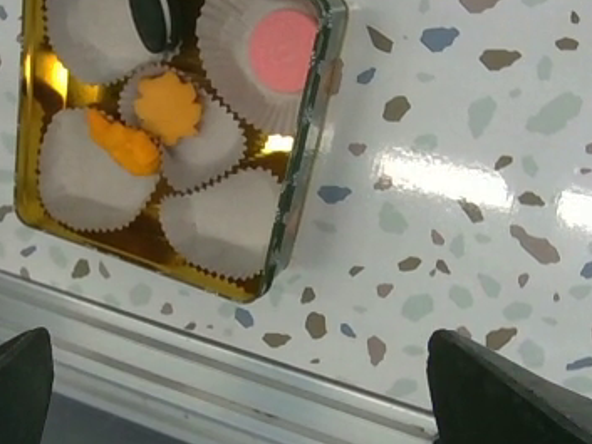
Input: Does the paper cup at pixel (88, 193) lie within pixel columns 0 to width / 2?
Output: yes
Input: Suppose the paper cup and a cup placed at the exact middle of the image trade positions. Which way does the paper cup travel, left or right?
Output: right
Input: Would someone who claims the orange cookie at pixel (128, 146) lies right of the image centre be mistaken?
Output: yes
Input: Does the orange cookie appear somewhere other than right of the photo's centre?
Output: yes
